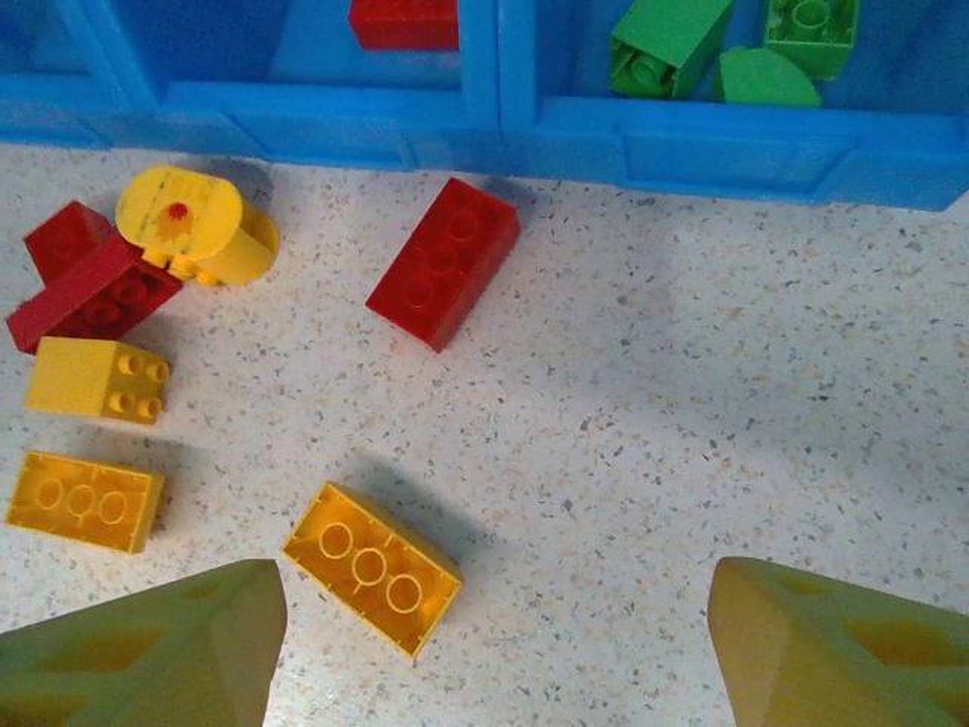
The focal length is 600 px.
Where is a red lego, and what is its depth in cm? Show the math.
Position in the image: (462, 241)
Edges: (404, 327), (491, 197)
Span in pixels = √((491 - 404)² + (327 - 197)²) = 156 px
Actual span ≈ 6.2 cm
Distance = focal length × actual span / span in pixels = 600 × 6.2 / 156 = 23.8 cm
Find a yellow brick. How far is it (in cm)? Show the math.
Position in the image: (368, 559)
Edges: (308, 511), (441, 617)
Span in pixels = √((441 - 308)² + (617 - 511)²) = 170 px
Actual span ≈ 6.3 cm
Distance = focal length × actual span / span in pixels = 600 × 6.3 / 170 = 22.2 cm
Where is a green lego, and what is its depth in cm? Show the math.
Position in the image: (668, 41)
Edges: (612, 49), (718, 49)
Span in pixels = 718 - 612 = 106 px
Actual span ≈ 4.2 cm
Distance = focal length × actual span / span in pixels = 600 × 4.2 / 106 = 23.8 cm
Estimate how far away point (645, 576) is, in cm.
21.5
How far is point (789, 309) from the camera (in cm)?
22.7
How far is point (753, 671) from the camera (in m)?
0.079
